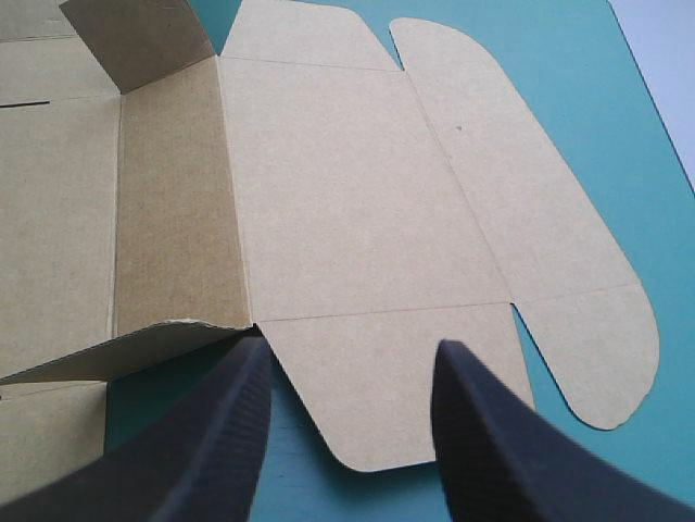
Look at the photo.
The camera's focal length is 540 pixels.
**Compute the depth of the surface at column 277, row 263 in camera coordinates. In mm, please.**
I'd say 385mm.

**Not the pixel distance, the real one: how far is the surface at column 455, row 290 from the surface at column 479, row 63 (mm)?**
~282mm

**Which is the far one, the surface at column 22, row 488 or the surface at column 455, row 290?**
The surface at column 455, row 290, it's more distant.

